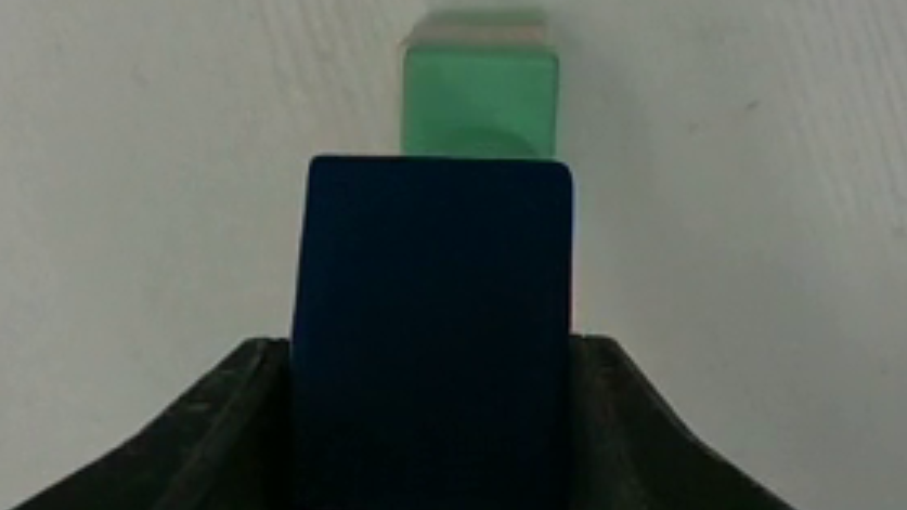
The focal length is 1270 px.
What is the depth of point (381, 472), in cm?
13.4
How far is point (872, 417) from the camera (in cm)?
32.8
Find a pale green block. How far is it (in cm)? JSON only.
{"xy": [482, 99], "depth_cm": 23.8}
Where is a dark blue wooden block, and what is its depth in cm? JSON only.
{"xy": [437, 313], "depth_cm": 14.0}
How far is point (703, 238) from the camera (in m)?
0.319
